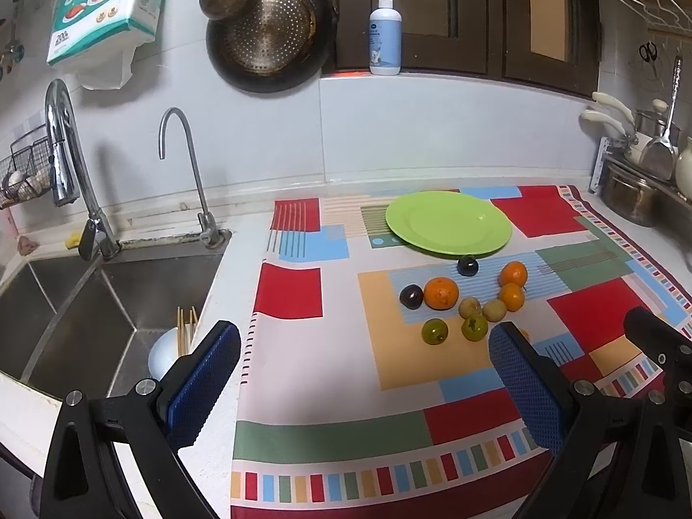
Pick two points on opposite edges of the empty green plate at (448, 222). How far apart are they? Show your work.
Real size ≈ 22.1 cm
Opposite edges: (385, 213), (512, 233)
Size in the image = √((512 − 385)² + (233 − 213)²) = 129 px
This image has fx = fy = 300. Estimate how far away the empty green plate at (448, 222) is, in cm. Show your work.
Distance = focal length × real size / size in the image = 300 × 22.1 / 129 = 51.4 cm
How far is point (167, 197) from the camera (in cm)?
54.3
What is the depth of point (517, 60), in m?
0.55
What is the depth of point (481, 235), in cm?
48.3
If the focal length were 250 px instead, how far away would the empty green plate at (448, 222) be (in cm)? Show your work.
Distance = focal length × real size / size in the image = 250 × 22.1 / 129 = 42.8 cm
